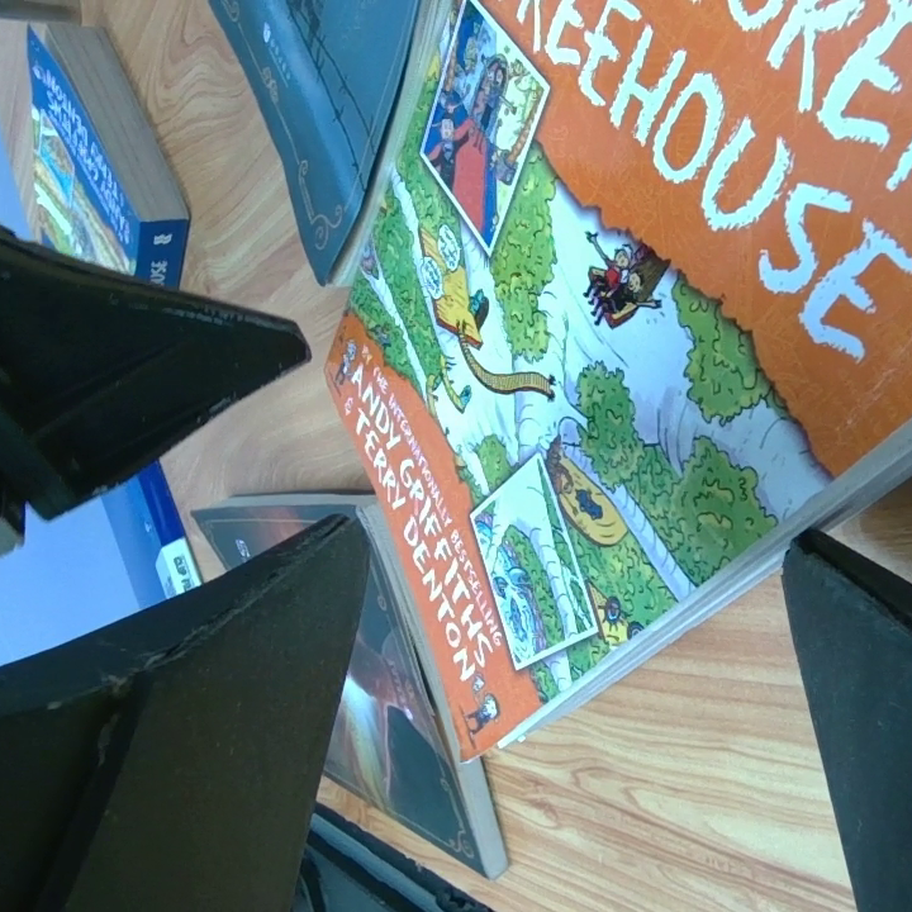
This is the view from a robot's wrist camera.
Taking the top-left corner as the origin, which would have the maximum y pixel coordinate, the dark blue-grey book at (324,48) or the bright cartoon book at (769,223)?
the bright cartoon book
If the dark blue-grey book at (324,48) drifted to the left in the image and the bright cartoon book at (769,223) didn't move, would the two get closer horizontally?
no
If the bright cartoon book at (769,223) is tapped gently on its left side as the camera sees it, so it shifts a bit, are the dark blue-grey book at (324,48) and the bright cartoon book at (769,223) further apart or closer together afterwards?
further apart
